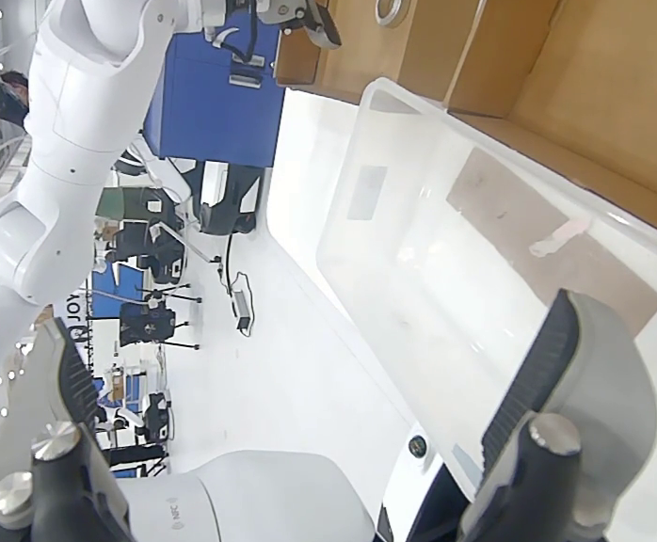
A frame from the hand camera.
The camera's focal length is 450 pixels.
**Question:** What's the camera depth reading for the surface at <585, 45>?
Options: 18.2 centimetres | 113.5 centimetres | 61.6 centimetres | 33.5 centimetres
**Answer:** 33.5 centimetres

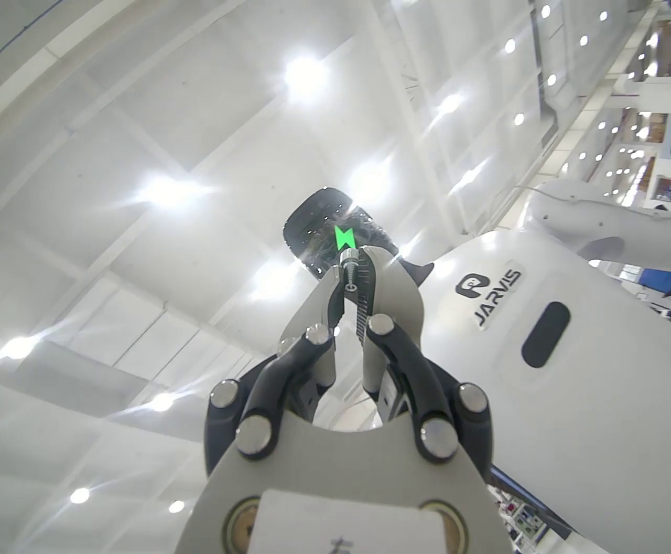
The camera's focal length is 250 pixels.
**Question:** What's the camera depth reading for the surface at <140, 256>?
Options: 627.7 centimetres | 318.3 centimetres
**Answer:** 318.3 centimetres

